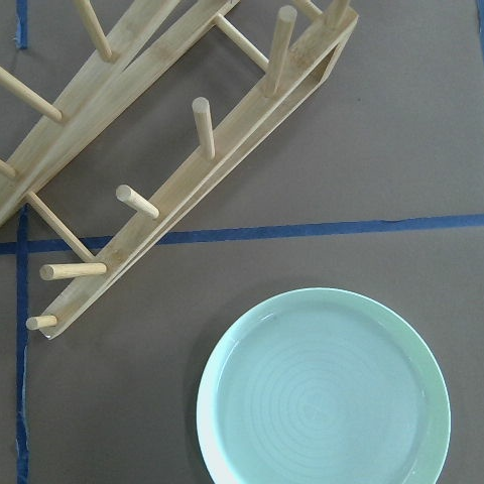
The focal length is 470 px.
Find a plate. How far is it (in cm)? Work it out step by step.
Position in the image: (322, 390)
Edges: (200, 386), (445, 386)
Size in pixels = 445 - 200 = 245 px
Actual size ≈ 18.2 cm
Depth = focal length × actual size / size in pixels = 470 × 18.2 / 245 = 34.9 cm
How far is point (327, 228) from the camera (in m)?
0.380
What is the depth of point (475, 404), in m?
0.362
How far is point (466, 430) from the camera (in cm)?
36.0
